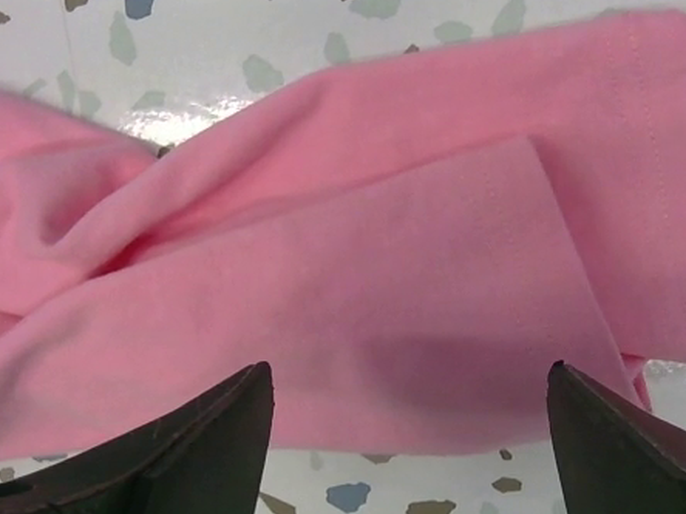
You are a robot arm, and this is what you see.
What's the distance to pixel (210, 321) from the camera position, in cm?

19.1 cm

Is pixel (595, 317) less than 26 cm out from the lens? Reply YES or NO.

YES

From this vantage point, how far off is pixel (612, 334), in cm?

17.7 cm

